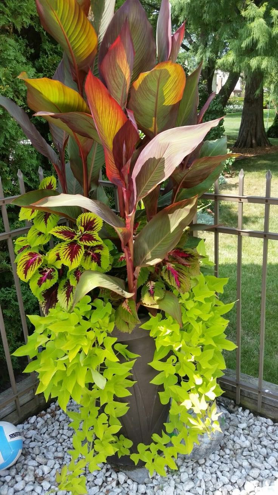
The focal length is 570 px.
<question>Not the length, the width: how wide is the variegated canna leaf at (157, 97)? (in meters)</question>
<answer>0.18</answer>
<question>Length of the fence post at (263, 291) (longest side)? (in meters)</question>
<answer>1.15</answer>
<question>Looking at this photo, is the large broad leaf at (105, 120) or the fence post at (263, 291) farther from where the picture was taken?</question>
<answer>fence post</answer>
